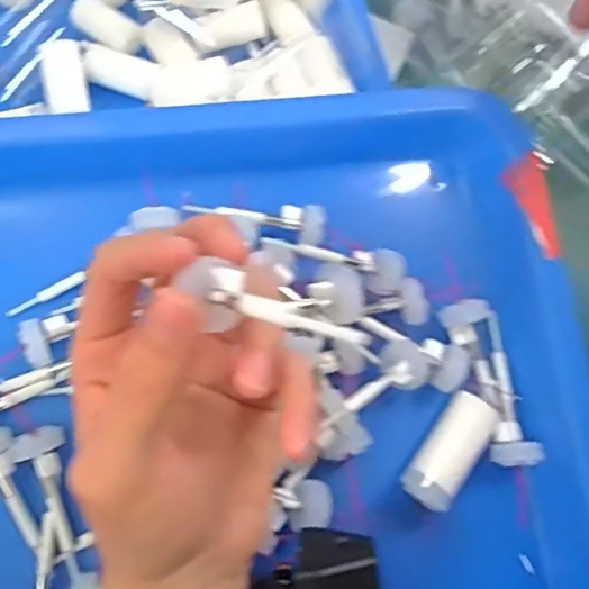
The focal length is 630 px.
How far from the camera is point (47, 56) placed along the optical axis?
31.6 cm

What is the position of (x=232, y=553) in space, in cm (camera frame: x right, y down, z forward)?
(-2.0, 8.3, 21.5)

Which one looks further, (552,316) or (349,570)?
(552,316)

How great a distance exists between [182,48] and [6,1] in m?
0.113

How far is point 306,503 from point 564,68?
0.293 metres

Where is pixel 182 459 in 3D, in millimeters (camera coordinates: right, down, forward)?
(-34, 48, 195)

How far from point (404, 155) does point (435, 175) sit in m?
0.018

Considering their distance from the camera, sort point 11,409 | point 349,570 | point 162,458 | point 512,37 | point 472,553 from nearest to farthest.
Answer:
point 162,458, point 349,570, point 11,409, point 472,553, point 512,37

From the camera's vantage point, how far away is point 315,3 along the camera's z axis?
1.115 feet

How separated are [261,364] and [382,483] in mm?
111

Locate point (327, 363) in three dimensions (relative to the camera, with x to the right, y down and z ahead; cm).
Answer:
(1.4, 2.9, 27.9)

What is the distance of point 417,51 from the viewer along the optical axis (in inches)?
14.47

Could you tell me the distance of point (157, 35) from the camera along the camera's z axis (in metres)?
0.342

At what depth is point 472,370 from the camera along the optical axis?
294 millimetres

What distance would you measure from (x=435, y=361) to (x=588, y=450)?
69 millimetres

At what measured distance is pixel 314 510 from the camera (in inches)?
10.50

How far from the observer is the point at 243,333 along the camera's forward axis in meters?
0.197

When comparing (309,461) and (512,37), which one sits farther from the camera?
(512,37)

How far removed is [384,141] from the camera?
0.297 meters

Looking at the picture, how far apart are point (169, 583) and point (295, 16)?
289mm

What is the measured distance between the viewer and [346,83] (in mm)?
333

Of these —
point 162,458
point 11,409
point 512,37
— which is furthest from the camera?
point 512,37
